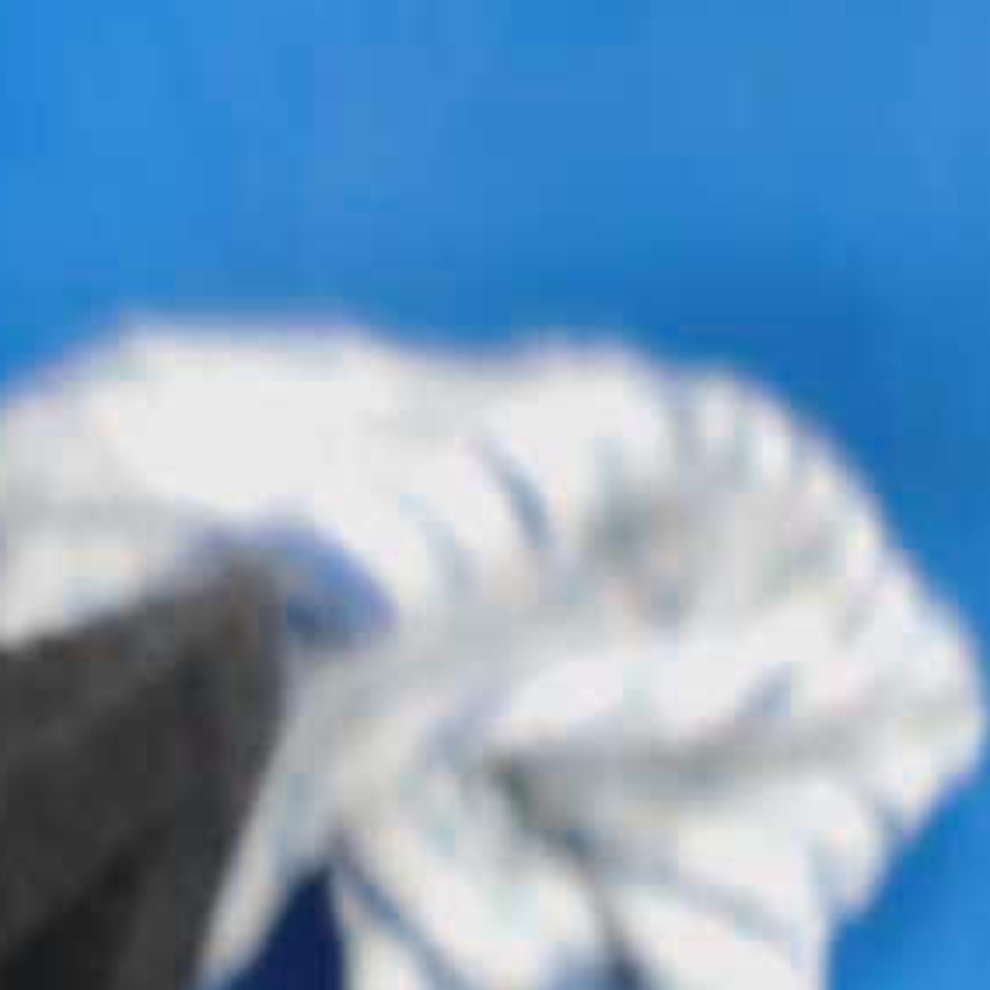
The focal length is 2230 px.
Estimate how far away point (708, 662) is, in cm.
30.5
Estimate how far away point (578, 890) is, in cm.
29.4
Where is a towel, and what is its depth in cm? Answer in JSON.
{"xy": [481, 757], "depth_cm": 28.5}
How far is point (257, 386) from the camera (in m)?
0.313
